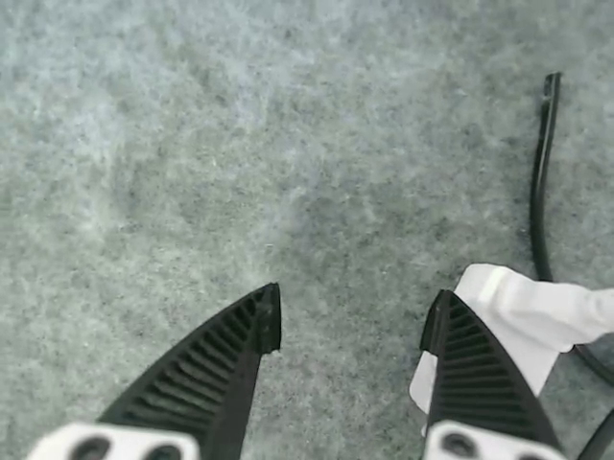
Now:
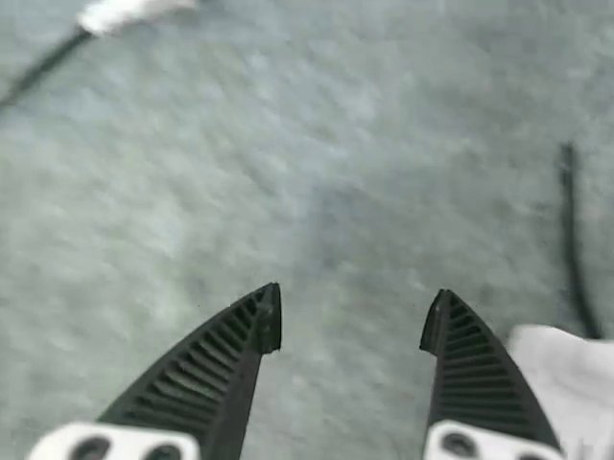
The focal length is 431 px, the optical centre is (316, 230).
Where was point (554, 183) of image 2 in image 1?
[533, 117]
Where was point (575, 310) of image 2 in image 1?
[529, 250]
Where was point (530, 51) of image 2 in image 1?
out of view
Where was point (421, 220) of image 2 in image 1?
[387, 144]
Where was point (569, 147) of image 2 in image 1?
[555, 76]
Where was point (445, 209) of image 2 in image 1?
[414, 134]
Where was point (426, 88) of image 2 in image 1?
out of view
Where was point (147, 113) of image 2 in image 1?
out of view
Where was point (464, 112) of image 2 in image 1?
[450, 25]
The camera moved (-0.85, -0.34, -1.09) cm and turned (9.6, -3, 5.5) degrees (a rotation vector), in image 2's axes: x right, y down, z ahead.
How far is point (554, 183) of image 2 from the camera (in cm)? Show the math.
Match in image 1: (533, 117)
Lens distortion: small
With the camera's turn undone = (533, 117) rotated by (-9.6, 3, -5.5) degrees = (546, 169)
Parallax in y = 169 − 183 = -14 px
Pixels from centre = 169 − 230 = -61 px
Depth = (focal length × move down − pixels from centre × move ahead) ÷ parallax = (431 × (-0.34) − (-61) × (-1.09)) ÷ (-14) = (-146.54 − 66.49) ÷ (-14) = -213.03 ÷ (-14) = 15.2 cm
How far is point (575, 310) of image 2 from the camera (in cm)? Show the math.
Match in image 1: (529, 250)
Lens distortion: small
With the camera's turn undone = (529, 250) rotated by (-9.6, 3, -5.5) degrees = (567, 302)
Parallax in x = 567 − 575 = -8 px, too small to triangulate
Depth ≈ 15.0 cm
